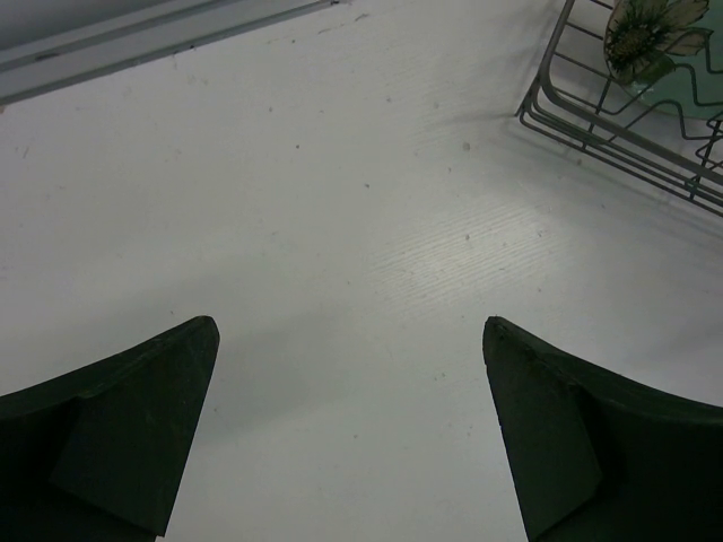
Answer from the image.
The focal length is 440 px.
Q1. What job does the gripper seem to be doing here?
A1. Unclear; perhaps handling dishes

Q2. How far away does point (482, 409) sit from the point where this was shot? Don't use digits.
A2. Thirty-nine centimetres.

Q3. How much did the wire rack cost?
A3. I can't tell its price from a photo.

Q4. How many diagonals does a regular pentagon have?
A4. A regular pentagon has five diagonals.

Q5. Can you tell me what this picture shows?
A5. Two dark gripper fingers reach over a speckled white surface, with part of a dark wire rack holding a pale green item with a flower design in the upper right corner.

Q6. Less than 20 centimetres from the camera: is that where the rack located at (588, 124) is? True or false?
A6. False.

